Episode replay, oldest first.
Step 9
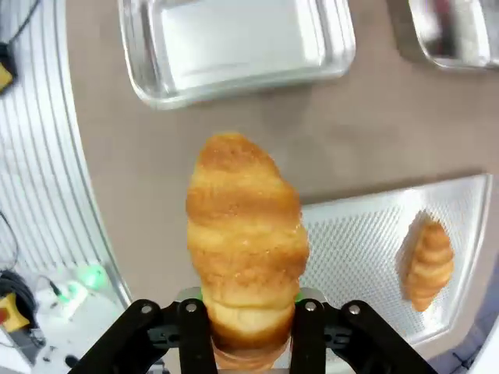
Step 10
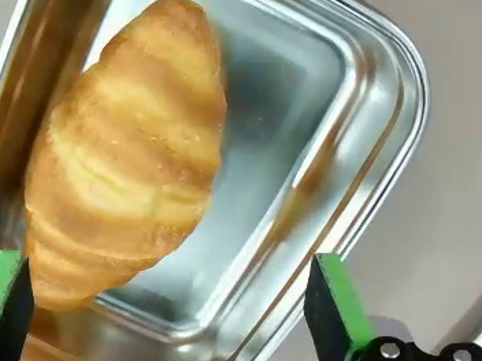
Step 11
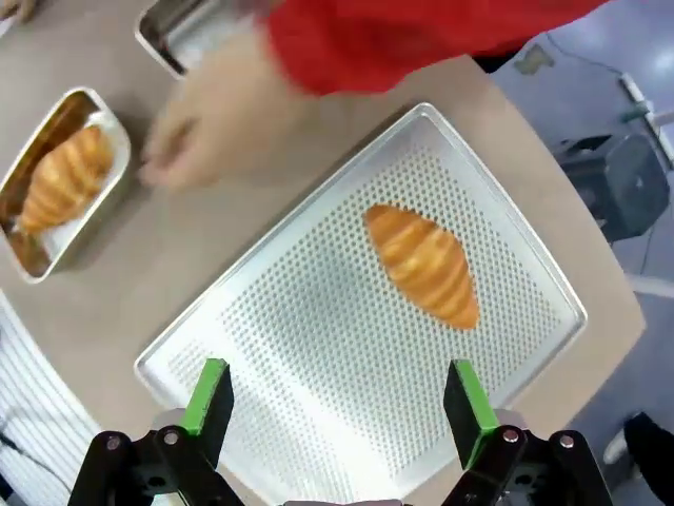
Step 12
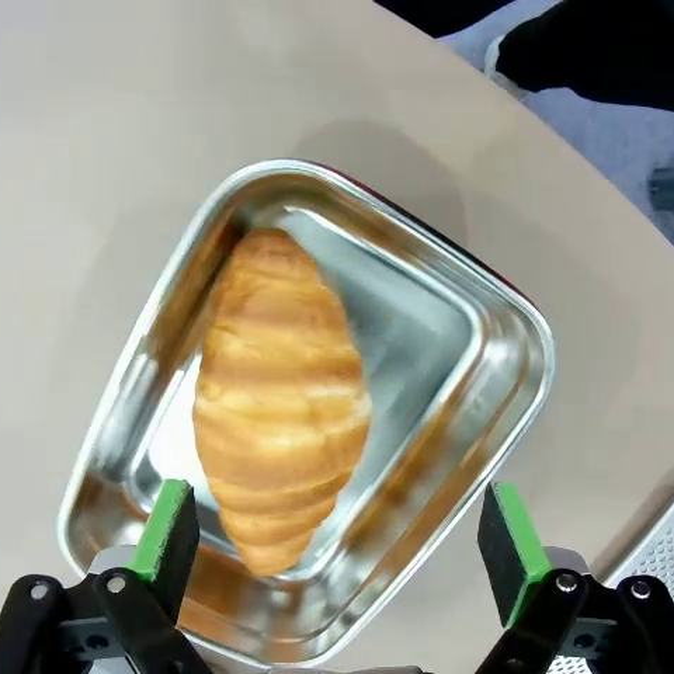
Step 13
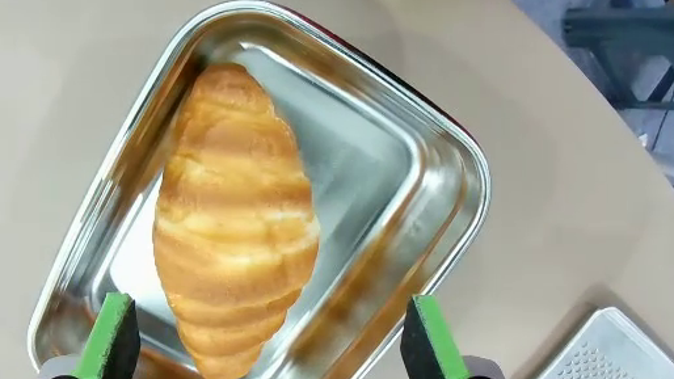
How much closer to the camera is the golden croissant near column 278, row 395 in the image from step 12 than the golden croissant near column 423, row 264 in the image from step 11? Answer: 15.0 centimetres
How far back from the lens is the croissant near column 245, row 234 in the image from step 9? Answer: 9.3 centimetres
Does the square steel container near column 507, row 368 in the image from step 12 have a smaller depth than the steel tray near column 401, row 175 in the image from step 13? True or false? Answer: true
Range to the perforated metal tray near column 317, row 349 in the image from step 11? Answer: 36.7 centimetres
